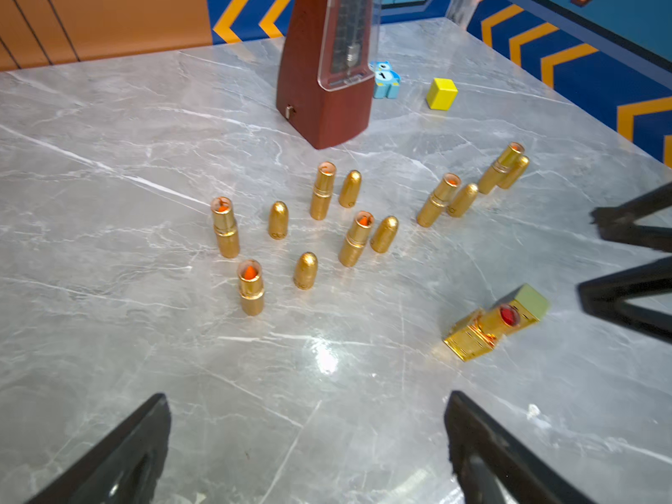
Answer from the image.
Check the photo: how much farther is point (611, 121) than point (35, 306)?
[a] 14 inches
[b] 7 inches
[a] 14 inches
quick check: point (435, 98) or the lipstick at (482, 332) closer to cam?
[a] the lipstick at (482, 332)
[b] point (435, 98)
[a] the lipstick at (482, 332)
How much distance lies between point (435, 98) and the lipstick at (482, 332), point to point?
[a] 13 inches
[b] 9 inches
[a] 13 inches
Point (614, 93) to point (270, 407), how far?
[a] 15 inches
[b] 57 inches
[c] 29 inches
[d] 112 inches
[c] 29 inches
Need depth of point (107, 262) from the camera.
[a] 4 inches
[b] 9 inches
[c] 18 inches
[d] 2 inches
[b] 9 inches
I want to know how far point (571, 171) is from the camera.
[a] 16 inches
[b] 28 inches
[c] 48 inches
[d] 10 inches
[a] 16 inches
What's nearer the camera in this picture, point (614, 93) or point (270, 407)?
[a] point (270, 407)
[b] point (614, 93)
[a] point (270, 407)
